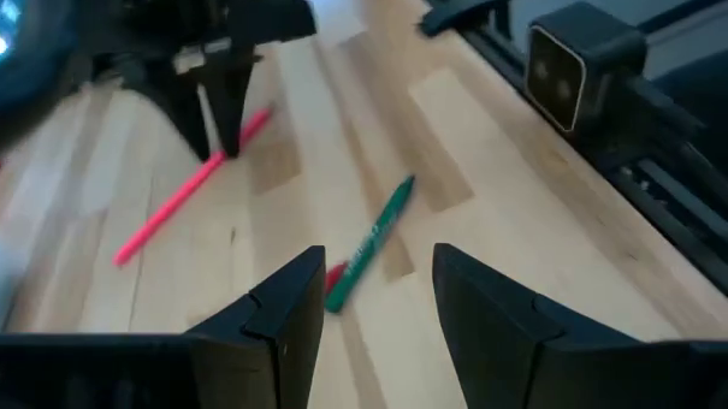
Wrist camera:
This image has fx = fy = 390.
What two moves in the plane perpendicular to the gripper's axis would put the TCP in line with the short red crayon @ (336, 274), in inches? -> It's 0.6 inches to the left and 2.1 inches down.
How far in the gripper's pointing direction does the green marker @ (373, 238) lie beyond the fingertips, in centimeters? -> It's 9.3 centimeters.
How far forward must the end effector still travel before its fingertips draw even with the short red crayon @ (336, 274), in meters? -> 0.083 meters in the pointing direction.
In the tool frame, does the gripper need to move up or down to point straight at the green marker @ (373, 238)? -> In gripper coordinates, pointing straight at the green marker @ (373, 238) requires the gripper to move down.
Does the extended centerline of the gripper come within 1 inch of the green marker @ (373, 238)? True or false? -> False
